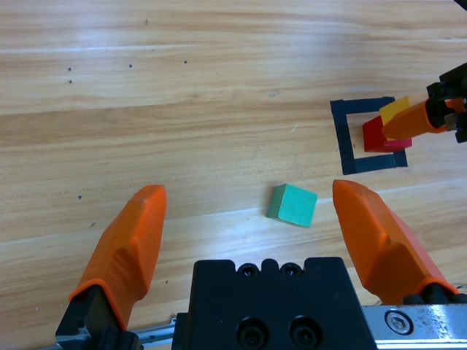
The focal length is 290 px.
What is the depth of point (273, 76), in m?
0.381
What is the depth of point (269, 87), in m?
0.378
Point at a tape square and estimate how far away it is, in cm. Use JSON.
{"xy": [342, 139], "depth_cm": 38.7}
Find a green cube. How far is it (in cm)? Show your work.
Position in the image: (292, 205)
Edge pixels: (286, 221), (296, 186)
Apparent span = sqrt((296 - 286)**2 + (221 - 186)**2) = 36 px
True span ~ 4.2 cm
Depth = focal length * true span / apparent span = 290 * 4.2 / 36 = 33.8 cm
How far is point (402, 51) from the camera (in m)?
0.424
